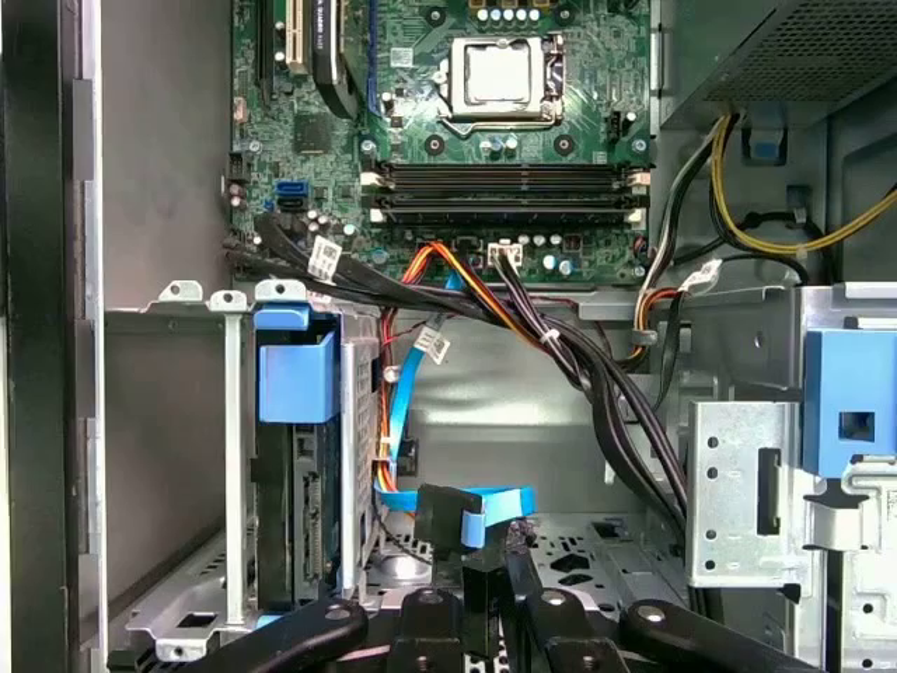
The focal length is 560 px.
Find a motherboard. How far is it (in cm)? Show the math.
Position in the image: (481, 126)
Edge pixels: (233, 143), (649, 143)
Span in the image = 649 - 233 = 416 px
Physical span ≈ 24.3 cm
Depth = focal length * physical span / span in the image = 560 * 24.3 / 416 = 32.7 cm
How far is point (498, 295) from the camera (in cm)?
28.8
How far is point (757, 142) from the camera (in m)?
0.327
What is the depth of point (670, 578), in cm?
27.4
